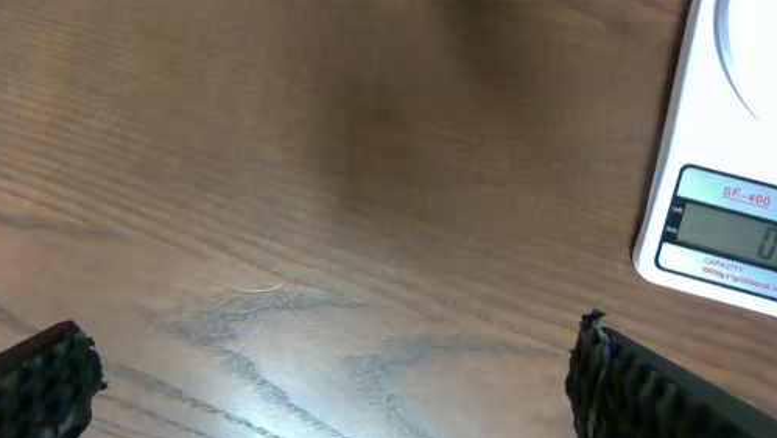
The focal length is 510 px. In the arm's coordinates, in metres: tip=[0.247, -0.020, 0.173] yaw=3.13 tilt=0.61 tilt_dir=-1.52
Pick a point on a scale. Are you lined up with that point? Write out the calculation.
Scale: pixel (734, 239)
Where the gripper would land if lowered vertically: (346, 292)
Error right in the picture ≈ 0.193 m
Error up in the picture ≈ 0.030 m
Picture right, in the arm's axes = (cos(yaw), sin(yaw)) = (cos(3.13), sin(3.13)) = (-1.000, 0.012)
Picture up, in the arm's axes = (-sin(yaw), cos(yaw)) = (-0.012, -1.000)
Move = error right * picture right + error up * picture up = 0.193 * (-1.000, 0.012) + 0.030 * (-0.012, -1.000) = (-0.193, -0.028) m
Goal = tip + move = (0.247, -0.020) + (-0.193, -0.028) = (0.054, -0.048) m
Length of the move = sqrt((-0.193)^2 + (-0.028)^2) = 0.195 m
Lined up (within 0.02 m)? 0.195 >= 0.02, so no
